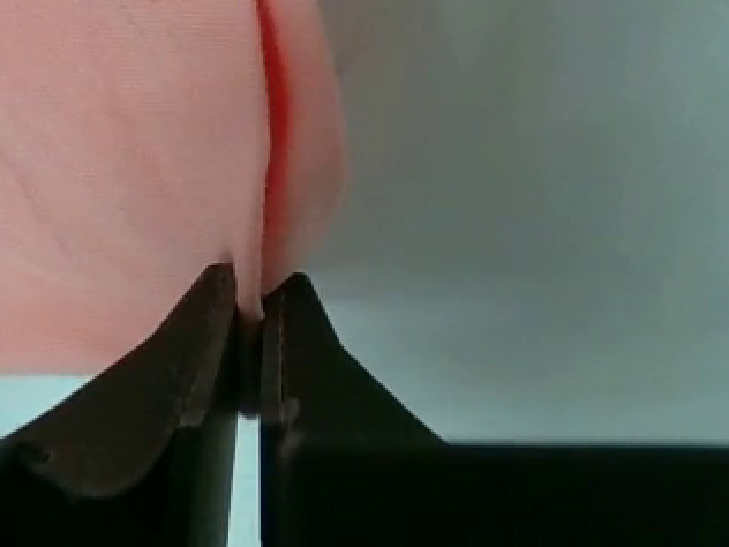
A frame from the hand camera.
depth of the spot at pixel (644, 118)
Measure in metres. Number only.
0.153
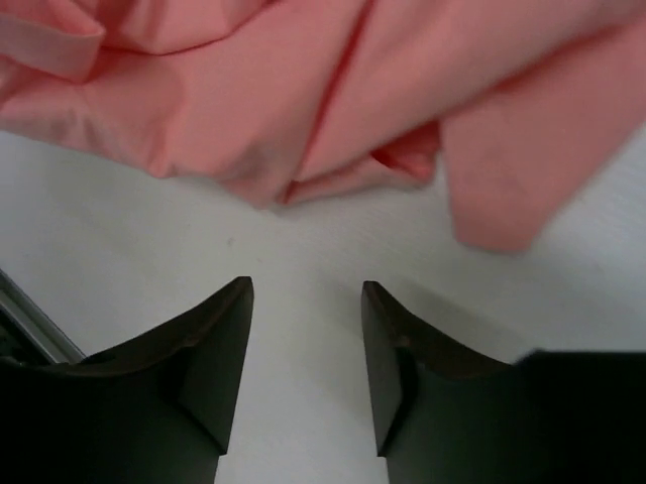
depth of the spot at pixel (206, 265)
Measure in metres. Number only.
0.283
